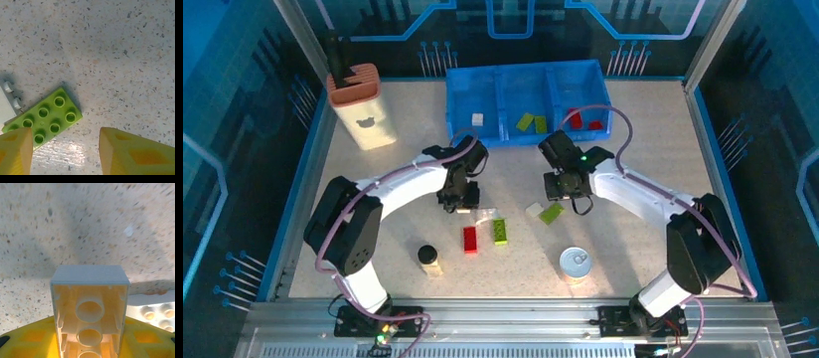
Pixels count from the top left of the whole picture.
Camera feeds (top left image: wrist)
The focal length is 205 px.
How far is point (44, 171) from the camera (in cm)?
18.5
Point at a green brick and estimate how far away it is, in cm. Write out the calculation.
Pixel: (44, 118)
Opposite edges: (32, 107), (52, 137)
Apparent size = sqrt((52 - 32)^2 + (137 - 107)^2) = 36 px
Real size ≈ 3.1 cm
Distance from the camera = focal length * real size / apparent size = 205 * 3.1 / 36 = 17.7 cm
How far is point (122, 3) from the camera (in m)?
0.172
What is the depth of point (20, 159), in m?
0.070
